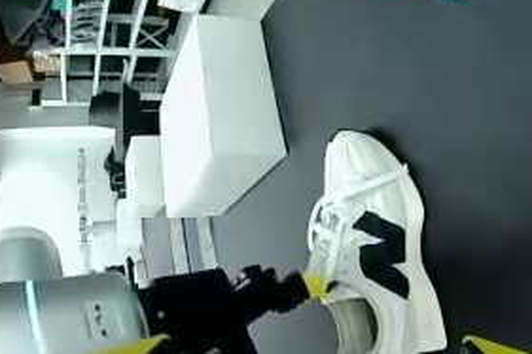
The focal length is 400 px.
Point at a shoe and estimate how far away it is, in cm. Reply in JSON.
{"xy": [368, 216], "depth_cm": 41.9}
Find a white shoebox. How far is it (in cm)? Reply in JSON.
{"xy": [220, 122], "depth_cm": 63.4}
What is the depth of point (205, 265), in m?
1.16
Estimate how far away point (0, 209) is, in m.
3.81
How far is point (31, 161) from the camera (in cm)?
409.3
